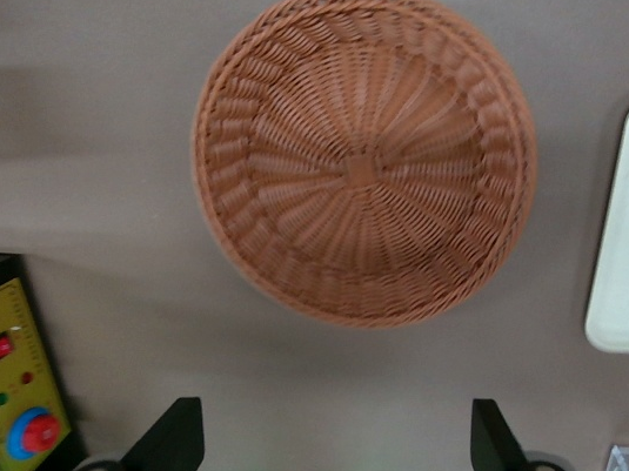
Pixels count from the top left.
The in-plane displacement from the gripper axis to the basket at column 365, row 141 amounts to 0.5 centimetres to the right and 11.5 centimetres up.
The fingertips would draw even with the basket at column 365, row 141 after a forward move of 26.9 centimetres.
